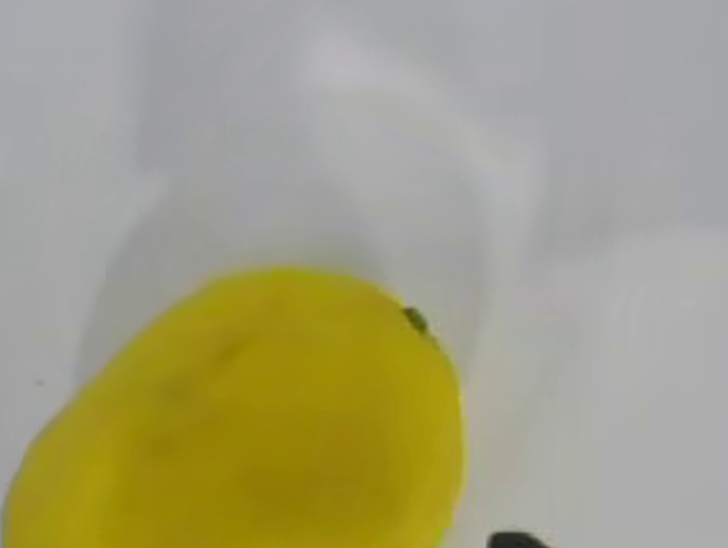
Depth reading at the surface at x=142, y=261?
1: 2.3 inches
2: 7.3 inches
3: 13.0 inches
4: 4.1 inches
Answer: 2
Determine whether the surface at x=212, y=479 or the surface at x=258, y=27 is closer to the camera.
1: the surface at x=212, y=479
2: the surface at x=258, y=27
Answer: 1
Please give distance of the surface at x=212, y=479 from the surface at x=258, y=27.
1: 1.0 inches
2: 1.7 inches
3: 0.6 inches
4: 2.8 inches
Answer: 4
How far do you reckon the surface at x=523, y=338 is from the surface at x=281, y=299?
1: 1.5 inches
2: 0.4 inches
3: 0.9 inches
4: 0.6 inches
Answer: 1
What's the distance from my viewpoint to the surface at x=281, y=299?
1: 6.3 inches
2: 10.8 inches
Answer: 1
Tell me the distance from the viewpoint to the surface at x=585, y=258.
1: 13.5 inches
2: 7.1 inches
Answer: 2
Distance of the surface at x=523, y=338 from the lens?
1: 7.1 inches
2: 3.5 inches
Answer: 1
